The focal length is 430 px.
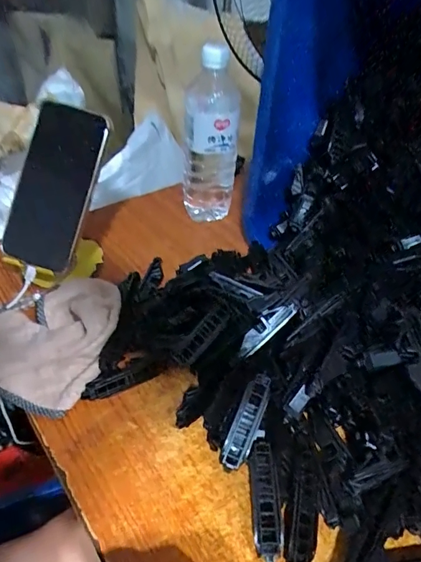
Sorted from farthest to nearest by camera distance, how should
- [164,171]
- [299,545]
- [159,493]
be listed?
[164,171] > [159,493] > [299,545]

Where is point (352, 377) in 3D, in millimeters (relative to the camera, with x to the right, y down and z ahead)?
(108, 74, 326)

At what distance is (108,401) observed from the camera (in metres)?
0.371

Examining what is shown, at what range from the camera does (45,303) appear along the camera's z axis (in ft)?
1.417

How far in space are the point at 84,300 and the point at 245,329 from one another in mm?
164

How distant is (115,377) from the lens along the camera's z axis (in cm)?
37.8

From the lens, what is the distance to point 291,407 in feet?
1.090

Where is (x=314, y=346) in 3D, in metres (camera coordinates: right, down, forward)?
(0.087, 0.054, 0.356)

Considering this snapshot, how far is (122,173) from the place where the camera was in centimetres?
78.9

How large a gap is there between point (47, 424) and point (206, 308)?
0.176 m

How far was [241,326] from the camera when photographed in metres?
0.406

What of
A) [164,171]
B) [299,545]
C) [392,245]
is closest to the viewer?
[299,545]

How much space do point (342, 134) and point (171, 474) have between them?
0.414 meters

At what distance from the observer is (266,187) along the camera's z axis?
50.6 cm

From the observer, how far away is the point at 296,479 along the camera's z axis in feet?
1.030

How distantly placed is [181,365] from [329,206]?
0.803 ft

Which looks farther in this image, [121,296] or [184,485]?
[121,296]

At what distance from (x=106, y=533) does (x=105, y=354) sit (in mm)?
146

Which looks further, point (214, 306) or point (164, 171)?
point (164, 171)

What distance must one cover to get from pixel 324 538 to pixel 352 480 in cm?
4.7

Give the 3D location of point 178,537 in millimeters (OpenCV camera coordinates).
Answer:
(-23, 180, 300)

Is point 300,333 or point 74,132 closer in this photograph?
point 300,333

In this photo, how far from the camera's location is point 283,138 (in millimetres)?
480
